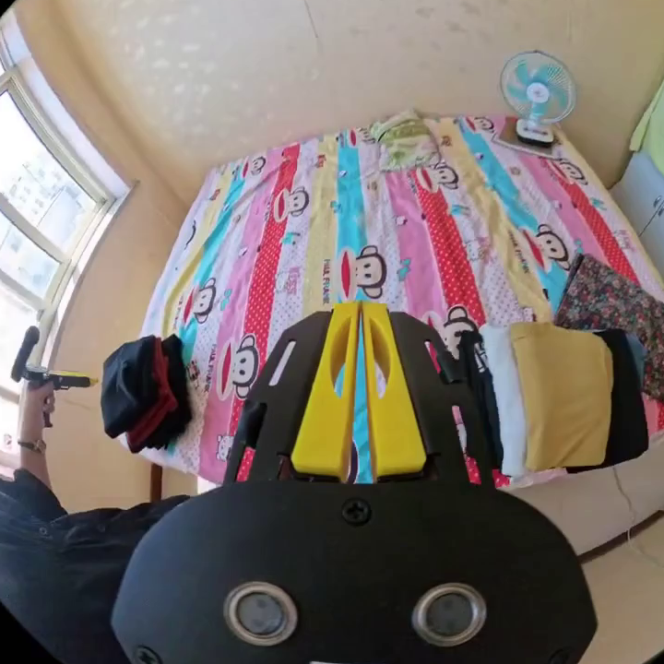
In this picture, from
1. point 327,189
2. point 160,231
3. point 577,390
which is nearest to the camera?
point 577,390

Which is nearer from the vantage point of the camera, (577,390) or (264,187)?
(577,390)

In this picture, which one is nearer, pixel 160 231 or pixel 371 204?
pixel 371 204

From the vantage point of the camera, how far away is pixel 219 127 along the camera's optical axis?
1.174 meters

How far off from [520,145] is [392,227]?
859mm

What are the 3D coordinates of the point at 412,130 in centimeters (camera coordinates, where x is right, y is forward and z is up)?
(36.1, 94.1, 93.9)

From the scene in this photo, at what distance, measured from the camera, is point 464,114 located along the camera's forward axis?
3.197ft

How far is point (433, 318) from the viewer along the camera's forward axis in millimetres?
685

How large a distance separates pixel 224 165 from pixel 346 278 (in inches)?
51.89

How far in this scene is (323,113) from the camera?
1.100m

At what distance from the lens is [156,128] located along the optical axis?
1.123 metres

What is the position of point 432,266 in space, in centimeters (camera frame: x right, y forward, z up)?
(31.0, 74.6, 20.1)

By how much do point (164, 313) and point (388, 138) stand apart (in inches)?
50.92

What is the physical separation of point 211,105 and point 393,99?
40.26 inches

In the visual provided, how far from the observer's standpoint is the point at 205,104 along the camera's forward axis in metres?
1.028

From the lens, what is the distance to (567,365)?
1.276 ft

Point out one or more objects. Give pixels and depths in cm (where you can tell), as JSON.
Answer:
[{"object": "bed", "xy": [393, 230], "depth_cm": 84.6}, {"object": "green cloth", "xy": [403, 133], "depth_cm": 95.4}, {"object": "small fan", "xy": [538, 91]}]

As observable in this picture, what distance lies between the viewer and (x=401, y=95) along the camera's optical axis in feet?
3.124
